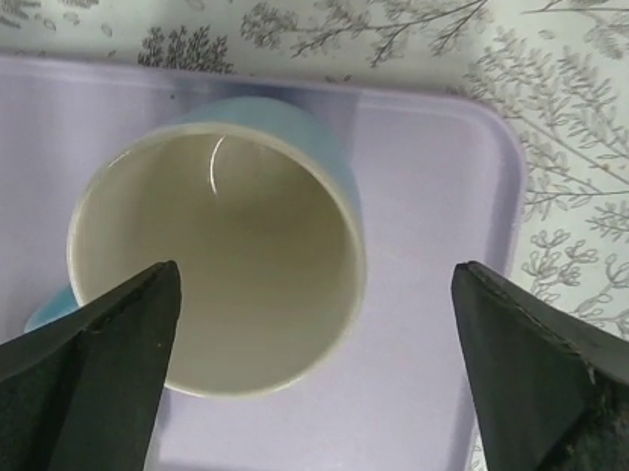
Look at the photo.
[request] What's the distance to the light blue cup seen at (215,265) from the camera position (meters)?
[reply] 0.224 meters
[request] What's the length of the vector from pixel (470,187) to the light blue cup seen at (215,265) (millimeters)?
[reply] 113 millimeters
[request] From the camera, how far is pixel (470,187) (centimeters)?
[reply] 25.4 centimeters
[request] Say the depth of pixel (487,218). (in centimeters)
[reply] 25.8 centimeters
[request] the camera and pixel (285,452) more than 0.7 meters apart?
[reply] no
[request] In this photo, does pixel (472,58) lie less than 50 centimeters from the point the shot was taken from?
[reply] yes
